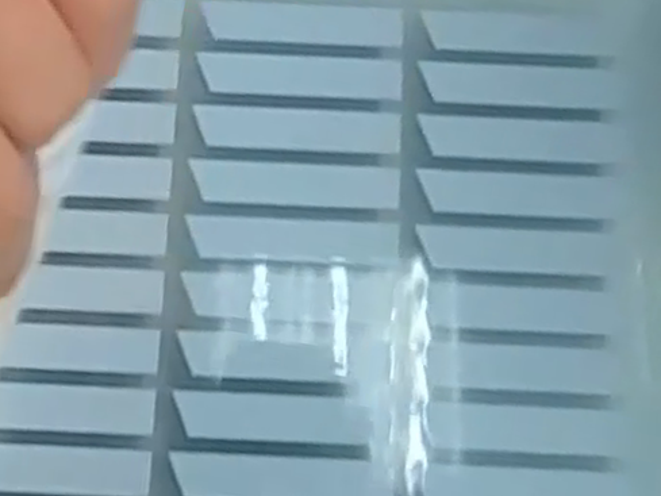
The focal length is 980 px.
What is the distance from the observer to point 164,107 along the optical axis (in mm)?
202

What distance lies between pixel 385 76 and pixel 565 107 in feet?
0.12

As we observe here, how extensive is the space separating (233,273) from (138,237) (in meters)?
0.02

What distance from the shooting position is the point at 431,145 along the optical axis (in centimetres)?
20.5

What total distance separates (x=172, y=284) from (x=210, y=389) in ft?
0.07

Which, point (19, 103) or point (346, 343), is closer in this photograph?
point (19, 103)

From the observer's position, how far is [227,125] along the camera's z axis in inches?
7.96

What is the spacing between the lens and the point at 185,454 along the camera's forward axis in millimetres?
193

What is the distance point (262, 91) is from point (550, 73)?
6.1 cm

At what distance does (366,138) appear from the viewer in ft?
0.67

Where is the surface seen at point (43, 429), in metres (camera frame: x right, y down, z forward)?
(-0.056, 0.035, 0.192)

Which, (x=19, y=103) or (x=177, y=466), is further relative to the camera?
(x=177, y=466)

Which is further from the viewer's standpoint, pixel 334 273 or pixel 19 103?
pixel 334 273

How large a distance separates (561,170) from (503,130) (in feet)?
0.05

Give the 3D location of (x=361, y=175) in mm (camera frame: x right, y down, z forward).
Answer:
(6, -15, 203)

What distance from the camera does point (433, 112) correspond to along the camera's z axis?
8.07 inches

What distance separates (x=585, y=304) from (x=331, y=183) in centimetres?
5.6

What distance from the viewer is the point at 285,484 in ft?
0.63

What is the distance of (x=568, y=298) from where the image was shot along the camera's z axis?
202 mm

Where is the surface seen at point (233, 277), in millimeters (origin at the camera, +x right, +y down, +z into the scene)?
(-20, 6, 199)

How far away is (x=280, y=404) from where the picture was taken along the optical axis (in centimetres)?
19.5
